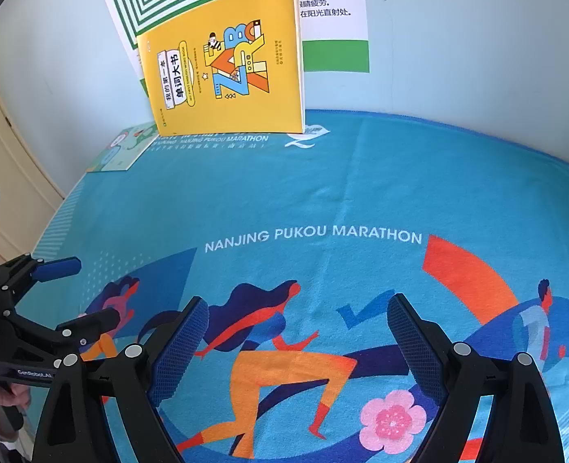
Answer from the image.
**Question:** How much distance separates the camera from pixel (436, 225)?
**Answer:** 211 millimetres

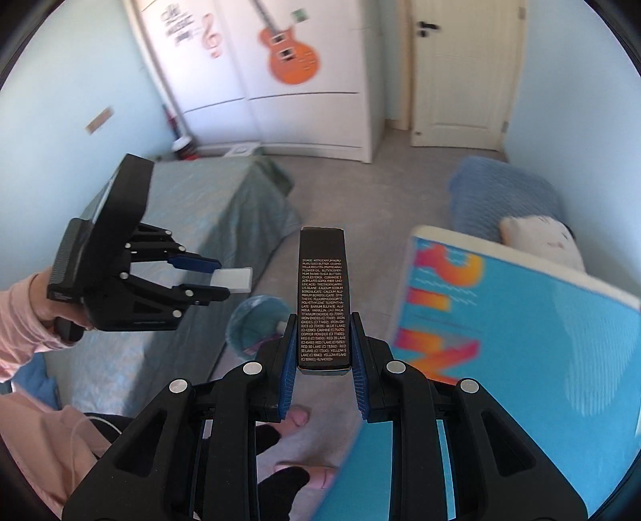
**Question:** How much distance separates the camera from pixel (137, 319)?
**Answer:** 141 millimetres

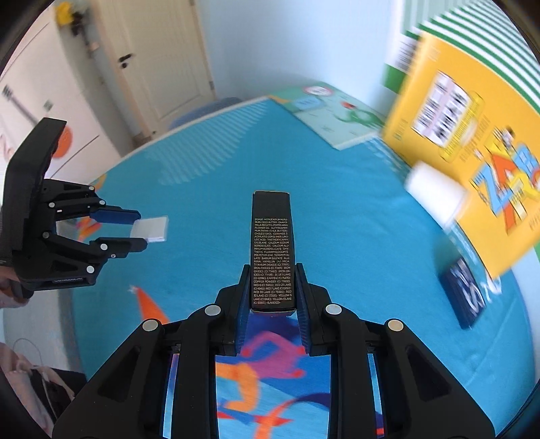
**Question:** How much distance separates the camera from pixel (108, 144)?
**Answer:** 1180 millimetres

